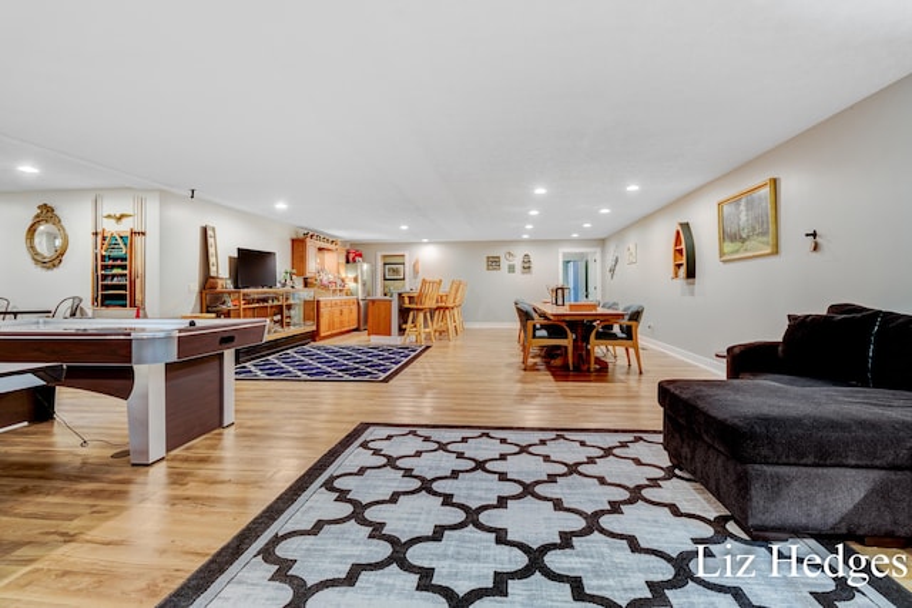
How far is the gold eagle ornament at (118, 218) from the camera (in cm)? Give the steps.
Edges: (102, 217), (133, 216)
True size ≈ 39.8 cm
Apparent size = √((133 − 102)² + (217 − 216)²) = 31 px
Focal length ≈ 450 px
Depth = focal length × true size / apparent size = 450 × 39.8 / 31 = 577.7 cm
